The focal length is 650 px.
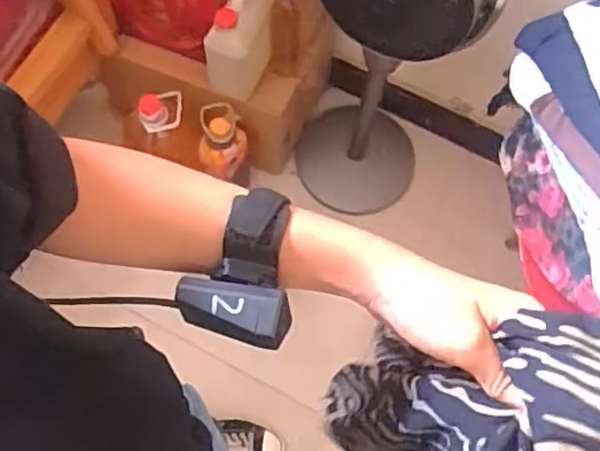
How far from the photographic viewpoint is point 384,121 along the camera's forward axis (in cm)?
161.5

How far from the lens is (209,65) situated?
1.319 meters

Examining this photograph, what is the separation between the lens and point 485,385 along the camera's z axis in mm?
357

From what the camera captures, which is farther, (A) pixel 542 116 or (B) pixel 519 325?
(A) pixel 542 116

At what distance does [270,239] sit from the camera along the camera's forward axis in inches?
15.37

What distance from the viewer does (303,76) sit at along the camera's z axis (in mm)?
1334

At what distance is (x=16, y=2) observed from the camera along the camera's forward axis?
1.384 metres

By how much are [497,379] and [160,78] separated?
1152 mm

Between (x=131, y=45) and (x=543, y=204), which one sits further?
(x=131, y=45)

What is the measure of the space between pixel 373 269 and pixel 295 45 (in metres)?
0.963

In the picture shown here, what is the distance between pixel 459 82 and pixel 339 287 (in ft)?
3.857

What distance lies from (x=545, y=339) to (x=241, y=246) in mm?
177

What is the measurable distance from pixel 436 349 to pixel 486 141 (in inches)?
50.54

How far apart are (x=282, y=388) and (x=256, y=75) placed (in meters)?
0.668

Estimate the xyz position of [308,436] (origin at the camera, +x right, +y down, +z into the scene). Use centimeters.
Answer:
(1.7, 46.5, 141.5)

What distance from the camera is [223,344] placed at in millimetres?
1424

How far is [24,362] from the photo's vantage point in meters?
0.369

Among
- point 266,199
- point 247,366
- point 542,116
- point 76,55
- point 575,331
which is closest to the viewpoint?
point 575,331

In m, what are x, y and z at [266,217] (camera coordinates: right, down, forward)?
(-0.020, -0.004, 0.391)

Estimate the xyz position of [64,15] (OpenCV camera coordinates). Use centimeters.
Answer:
(-43.4, -38.5, 122.2)

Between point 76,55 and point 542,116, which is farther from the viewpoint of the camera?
point 76,55

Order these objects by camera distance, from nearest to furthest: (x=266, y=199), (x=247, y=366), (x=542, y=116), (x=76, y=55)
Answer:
1. (x=266, y=199)
2. (x=542, y=116)
3. (x=76, y=55)
4. (x=247, y=366)

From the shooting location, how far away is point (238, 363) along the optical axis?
142.7cm
